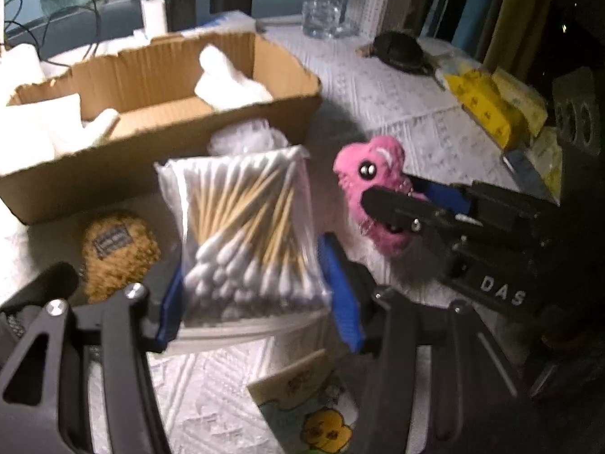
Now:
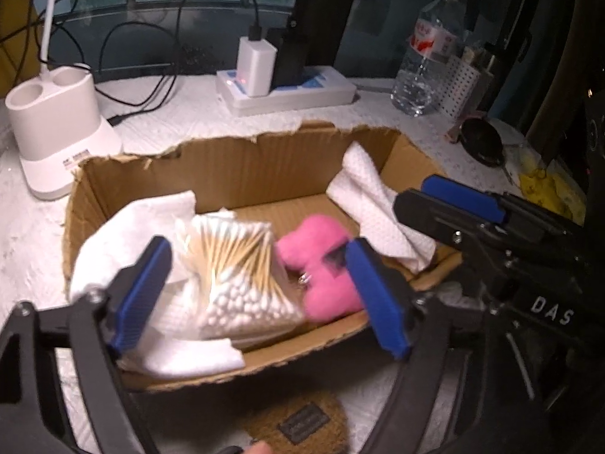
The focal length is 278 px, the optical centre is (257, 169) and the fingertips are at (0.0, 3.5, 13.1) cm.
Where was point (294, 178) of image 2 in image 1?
[161, 83]
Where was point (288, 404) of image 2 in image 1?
[104, 222]
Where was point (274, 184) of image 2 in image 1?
[146, 89]
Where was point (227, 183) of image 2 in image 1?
[108, 91]
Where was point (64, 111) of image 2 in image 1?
[15, 71]
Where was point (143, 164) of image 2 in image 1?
[50, 83]
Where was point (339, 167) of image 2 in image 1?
[200, 70]
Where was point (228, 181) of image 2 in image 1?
[109, 89]
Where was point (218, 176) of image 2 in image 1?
[100, 86]
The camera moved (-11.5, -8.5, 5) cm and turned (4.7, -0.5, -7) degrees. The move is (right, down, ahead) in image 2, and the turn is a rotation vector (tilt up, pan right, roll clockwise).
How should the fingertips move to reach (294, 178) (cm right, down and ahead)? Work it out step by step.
In image 1: (161, 83)
Lens distortion: too large to triangulate
Depth by eye ≈ 21.9 cm
Right of the camera = (x - centre x) × depth / focal length = (294 - 257) × 21.9 / 278 = 2.9 cm
Down from the camera = (y - centre y) × depth / focal length = (178 - 169) × 21.9 / 278 = 0.7 cm
From the fingertips = (right, down, depth) - fingertips = (2.9, 0.7, 21.9) - (0.0, 3.5, 13.1) = (2.9, -2.8, 8.8) cm
Between the fingers? no
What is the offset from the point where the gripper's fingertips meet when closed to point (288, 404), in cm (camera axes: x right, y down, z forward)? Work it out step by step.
In image 1: (104, 222)
Lens distortion: too large to triangulate
Depth by eye ≈ 10.3 cm
Right of the camera ≈ 1.6 cm
Down from the camera ≈ 12.0 cm
From the fingertips = (right, down, depth) - fingertips = (1.6, 12.0, 10.3) - (0.0, 3.5, 13.1) = (1.6, 8.5, -2.8) cm
Between the fingers? no
